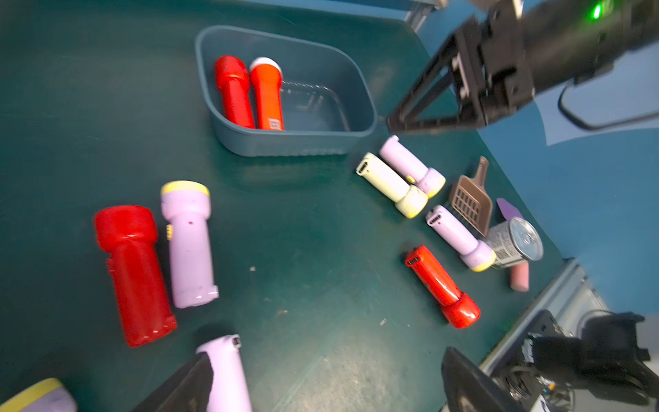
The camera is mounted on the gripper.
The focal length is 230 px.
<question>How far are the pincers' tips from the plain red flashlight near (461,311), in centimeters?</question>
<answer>30.0 centimeters</answer>
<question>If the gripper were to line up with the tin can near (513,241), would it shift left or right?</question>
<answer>right</answer>
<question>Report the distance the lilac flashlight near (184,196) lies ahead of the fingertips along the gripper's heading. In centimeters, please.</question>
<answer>14.9 centimeters</answer>
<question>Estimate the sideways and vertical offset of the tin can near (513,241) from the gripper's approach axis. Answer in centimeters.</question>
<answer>30.2 centimeters right, 11.5 centimeters down</answer>
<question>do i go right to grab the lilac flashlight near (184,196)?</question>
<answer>no</answer>
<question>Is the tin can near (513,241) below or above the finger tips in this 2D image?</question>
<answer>above</answer>
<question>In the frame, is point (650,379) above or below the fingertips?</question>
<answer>below</answer>
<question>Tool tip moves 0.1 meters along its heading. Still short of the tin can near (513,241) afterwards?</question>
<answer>yes</answer>
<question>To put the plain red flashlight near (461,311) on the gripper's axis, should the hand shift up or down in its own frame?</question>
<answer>down</answer>
